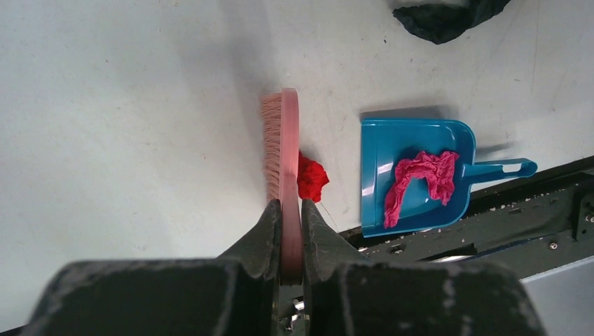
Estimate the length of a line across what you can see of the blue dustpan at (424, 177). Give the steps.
True size ≈ 16.0 cm
Edge pixels: (361, 177), (509, 177)
Size in pixels = 509 - 361 = 148 px
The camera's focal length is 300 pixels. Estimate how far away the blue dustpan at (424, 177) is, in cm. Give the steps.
Depth = focal length × true size / size in pixels = 300 × 16.0 / 148 = 32.4 cm
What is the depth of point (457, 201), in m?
0.328
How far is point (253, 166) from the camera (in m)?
0.288
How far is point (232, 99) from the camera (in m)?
0.265
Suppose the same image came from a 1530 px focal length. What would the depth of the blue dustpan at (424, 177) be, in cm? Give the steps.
Depth = focal length × true size / size in pixels = 1530 × 16.0 / 148 = 165.4 cm
